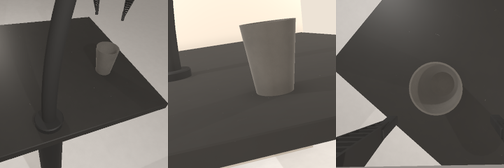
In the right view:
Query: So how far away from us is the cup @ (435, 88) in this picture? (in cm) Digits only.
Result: 36.3
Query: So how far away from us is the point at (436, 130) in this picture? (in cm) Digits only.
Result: 37.4
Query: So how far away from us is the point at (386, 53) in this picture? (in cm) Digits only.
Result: 39.0
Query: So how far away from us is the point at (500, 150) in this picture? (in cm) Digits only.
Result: 33.8
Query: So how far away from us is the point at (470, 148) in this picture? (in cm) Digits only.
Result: 35.6
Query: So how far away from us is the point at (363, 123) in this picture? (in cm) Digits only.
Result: 121.7
